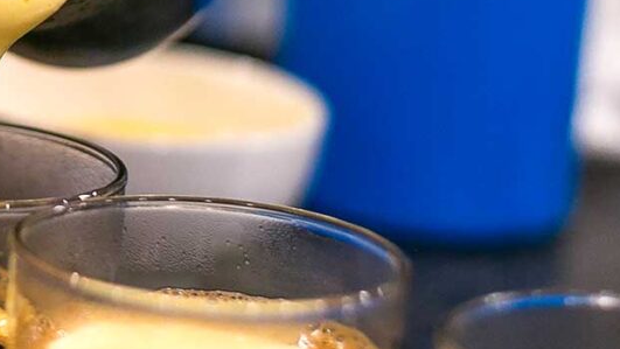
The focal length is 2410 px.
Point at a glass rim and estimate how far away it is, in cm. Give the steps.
Location: (208, 309)
Edge pixels: (14, 252), (409, 277)
Apparent size = √((409 - 14)² + (277 - 252)²) = 396 px
Actual size ≈ 8.1 cm
Distance = focal length × actual size / apparent size = 2410 × 8.1 / 396 = 49.3 cm
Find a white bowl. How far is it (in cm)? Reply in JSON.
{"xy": [179, 120], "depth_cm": 91.8}
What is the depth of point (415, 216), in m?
0.914
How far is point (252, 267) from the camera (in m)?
0.550
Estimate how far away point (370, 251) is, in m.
0.523
